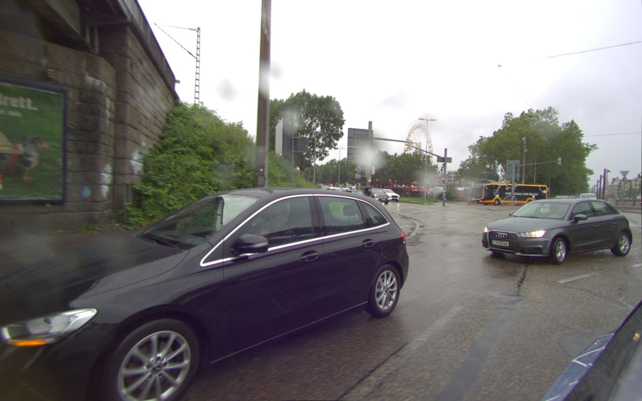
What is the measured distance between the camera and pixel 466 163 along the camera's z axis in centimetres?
5889

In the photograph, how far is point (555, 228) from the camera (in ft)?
23.8

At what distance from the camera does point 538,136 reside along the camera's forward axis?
6036 cm

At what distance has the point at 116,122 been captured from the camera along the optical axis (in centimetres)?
1020

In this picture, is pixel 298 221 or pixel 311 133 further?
pixel 311 133

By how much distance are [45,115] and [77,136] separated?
782 mm

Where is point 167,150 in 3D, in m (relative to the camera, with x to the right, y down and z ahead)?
(-6.48, -1.91, 14.36)

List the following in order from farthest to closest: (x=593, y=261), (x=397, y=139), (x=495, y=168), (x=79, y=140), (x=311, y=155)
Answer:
(x=495, y=168) → (x=311, y=155) → (x=397, y=139) → (x=79, y=140) → (x=593, y=261)

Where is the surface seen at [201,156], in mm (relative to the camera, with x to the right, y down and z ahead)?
(-5148, -1733, 14861)

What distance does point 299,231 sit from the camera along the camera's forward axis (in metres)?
3.56

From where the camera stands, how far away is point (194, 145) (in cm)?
1519

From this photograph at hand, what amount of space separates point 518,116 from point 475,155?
14.0 metres

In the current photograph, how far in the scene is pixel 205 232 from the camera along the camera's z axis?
4.07 m

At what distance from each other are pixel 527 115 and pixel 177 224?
7270 cm

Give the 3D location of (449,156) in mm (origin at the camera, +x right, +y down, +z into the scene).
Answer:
(15378, -4419, 38295)

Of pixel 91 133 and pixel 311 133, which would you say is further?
pixel 311 133

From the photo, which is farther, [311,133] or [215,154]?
[311,133]

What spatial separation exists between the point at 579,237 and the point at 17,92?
13208 millimetres

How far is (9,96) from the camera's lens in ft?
25.0

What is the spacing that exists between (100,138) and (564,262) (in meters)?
11.9

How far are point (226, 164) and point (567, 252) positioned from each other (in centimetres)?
1250

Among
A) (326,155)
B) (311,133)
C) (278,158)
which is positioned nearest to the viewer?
(278,158)

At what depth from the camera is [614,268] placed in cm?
673
